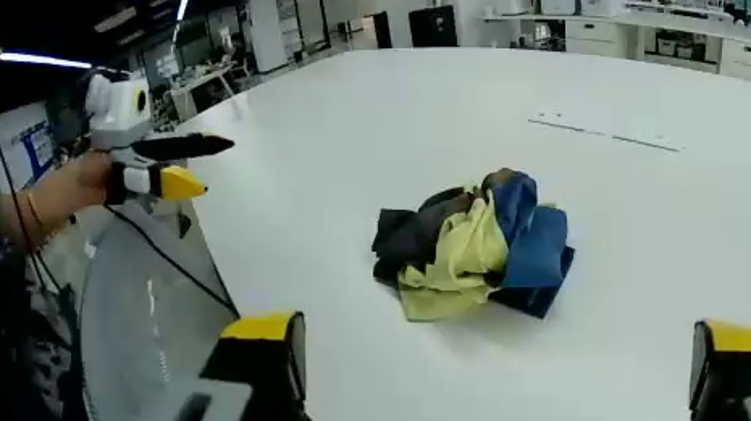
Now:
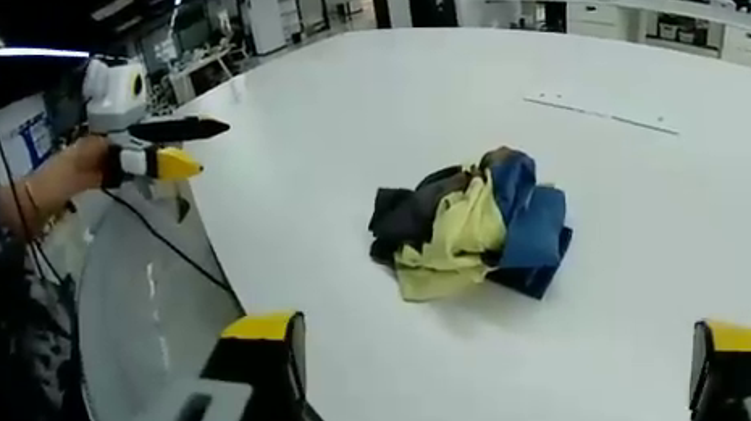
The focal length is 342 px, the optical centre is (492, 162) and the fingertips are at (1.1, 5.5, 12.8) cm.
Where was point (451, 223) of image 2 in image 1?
[454, 244]
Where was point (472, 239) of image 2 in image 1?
[475, 260]
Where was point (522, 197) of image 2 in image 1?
[524, 217]
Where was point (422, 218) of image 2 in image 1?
[425, 239]
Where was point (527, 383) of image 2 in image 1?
[530, 400]
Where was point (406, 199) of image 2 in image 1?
[409, 220]
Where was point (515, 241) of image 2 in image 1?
[518, 261]
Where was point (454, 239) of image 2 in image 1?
[457, 260]
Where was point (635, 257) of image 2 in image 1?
[637, 274]
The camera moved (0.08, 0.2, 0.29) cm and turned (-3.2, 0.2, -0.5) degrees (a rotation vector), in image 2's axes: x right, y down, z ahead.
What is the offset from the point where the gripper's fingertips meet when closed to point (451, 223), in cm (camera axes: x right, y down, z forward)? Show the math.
Same point in image 1: (454, 244)
Lens distortion: small
With the camera's turn undone = (454, 244) rotated by (3.2, -0.2, 0.5) degrees = (453, 224)
Disparity in x = 453 − 451 = 2 px, too small to triangulate
Depth ≈ 26.4 cm
Right of the camera = (x − centre x) × depth ÷ focal length = (451 − 492) × 26.4 ÷ 342 = -3.2 cm
Down from the camera = (y − centre y) × depth ÷ focal length = (223 − 162) × 26.4 ÷ 342 = 4.7 cm
Offset = (right, down, depth) − fingertips = (-3.2, 4.7, 26.4) − (1.1, 5.5, 12.8) = (-4.3, -0.8, 13.6) cm
Between the fingers? no
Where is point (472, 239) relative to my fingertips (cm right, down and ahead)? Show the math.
Same point in image 1: (475, 260)
Lens distortion: small
With the camera's turn undone = (475, 260) rotated by (3.2, -0.2, 0.5) degrees = (473, 239)
Disparity in x = 473 − 472 = 1 px, too small to triangulate
Depth ≈ 26.0 cm
Right of the camera = (x − centre x) × depth ÷ focal length = (472 − 492) × 26.0 ÷ 342 = -1.5 cm
Down from the camera = (y − centre y) × depth ÷ focal length = (239 − 162) × 26.0 ÷ 342 = 5.9 cm
Offset = (right, down, depth) − fingertips = (-1.5, 5.9, 26.0) − (1.1, 5.5, 12.8) = (-2.6, 0.4, 13.2) cm
Between the fingers? no
